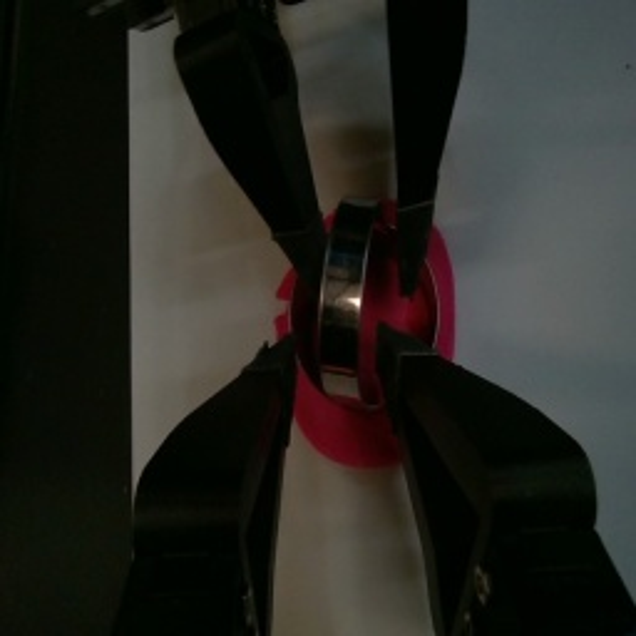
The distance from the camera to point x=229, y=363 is 172mm.
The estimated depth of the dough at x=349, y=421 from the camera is 154mm.
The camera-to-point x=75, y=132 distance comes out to 201mm.
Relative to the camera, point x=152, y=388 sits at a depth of 177mm.
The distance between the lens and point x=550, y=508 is 70mm.
